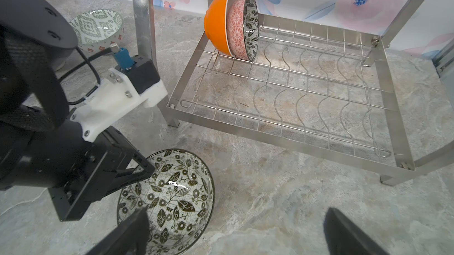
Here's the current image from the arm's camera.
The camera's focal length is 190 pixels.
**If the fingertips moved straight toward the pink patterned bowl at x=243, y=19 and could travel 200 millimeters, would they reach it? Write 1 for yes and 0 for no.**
0

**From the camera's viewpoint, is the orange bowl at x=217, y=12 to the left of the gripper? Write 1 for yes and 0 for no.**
1

